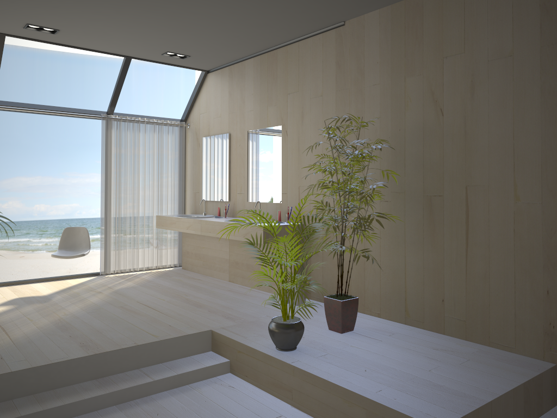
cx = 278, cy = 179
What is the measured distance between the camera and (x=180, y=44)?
5.41 meters

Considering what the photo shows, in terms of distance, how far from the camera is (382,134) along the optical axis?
427cm

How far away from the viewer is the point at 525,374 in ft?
9.73

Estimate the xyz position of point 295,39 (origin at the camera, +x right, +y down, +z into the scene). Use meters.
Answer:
(0.18, -1.51, 5.18)

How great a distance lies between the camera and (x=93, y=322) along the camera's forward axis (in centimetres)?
409

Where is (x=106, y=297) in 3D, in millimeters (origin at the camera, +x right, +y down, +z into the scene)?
(-1800, 1226, 5033)

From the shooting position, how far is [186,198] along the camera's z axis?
7.02 meters

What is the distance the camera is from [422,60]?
3965 millimetres

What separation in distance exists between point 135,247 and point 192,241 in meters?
0.76

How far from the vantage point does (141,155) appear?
658 cm

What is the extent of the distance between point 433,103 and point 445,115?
15 centimetres

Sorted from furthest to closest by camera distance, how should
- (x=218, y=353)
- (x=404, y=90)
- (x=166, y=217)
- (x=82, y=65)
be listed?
1. (x=82, y=65)
2. (x=166, y=217)
3. (x=404, y=90)
4. (x=218, y=353)

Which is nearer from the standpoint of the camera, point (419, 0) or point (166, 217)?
point (419, 0)

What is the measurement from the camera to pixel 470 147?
11.9ft

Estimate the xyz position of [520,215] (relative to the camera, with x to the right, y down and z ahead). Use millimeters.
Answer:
(1676, 247, 3337)

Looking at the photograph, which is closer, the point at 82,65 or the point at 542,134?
the point at 542,134

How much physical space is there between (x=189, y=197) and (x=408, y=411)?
196 inches

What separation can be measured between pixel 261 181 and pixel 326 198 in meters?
1.09

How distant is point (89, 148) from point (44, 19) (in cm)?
1186

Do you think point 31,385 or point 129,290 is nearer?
point 31,385

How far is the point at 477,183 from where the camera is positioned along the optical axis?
358 centimetres

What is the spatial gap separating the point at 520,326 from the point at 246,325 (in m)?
2.07

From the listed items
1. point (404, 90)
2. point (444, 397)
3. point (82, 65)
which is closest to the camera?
point (444, 397)
